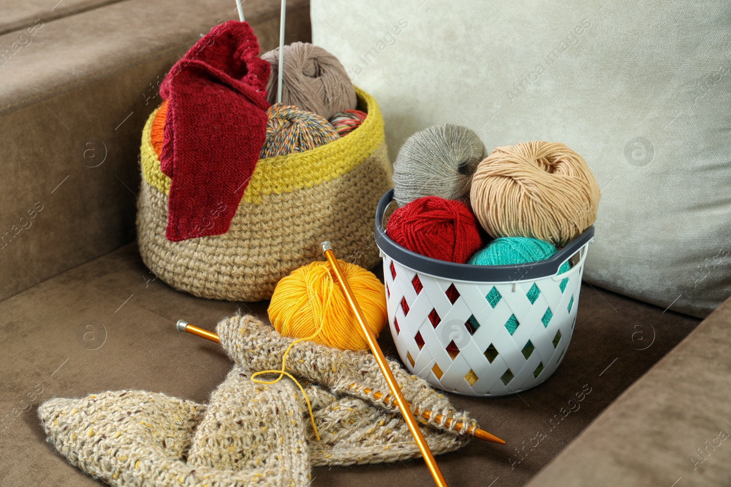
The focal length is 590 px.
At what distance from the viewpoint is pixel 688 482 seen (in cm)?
35

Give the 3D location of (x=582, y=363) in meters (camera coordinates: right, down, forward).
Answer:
(0.27, 0.15, 0.74)

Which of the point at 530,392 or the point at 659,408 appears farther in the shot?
the point at 530,392

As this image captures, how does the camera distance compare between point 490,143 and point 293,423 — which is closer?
point 293,423

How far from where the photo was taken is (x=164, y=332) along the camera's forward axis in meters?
0.83

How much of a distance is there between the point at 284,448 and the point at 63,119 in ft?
2.06

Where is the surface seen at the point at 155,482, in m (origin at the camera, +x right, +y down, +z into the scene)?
(-0.20, 0.23, 0.55)

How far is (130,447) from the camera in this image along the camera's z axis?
0.58 metres

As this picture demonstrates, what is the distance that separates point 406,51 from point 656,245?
48cm

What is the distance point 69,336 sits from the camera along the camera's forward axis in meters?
0.81

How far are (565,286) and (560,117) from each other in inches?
10.6

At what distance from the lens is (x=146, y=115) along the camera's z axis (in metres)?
1.01

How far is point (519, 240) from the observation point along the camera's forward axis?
2.13ft

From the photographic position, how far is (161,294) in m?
0.92

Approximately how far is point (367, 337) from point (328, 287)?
0.35 ft

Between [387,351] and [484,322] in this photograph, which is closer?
[484,322]

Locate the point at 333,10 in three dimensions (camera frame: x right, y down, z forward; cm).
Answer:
(-6, -41, 104)

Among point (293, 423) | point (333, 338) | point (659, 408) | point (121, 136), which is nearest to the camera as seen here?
point (659, 408)

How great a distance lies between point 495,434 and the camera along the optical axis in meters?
0.64

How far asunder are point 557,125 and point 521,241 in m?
0.25

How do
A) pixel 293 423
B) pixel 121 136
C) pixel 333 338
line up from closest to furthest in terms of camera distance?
pixel 293 423, pixel 333 338, pixel 121 136

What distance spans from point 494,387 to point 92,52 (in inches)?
32.6

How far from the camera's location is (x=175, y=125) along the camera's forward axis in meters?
0.74
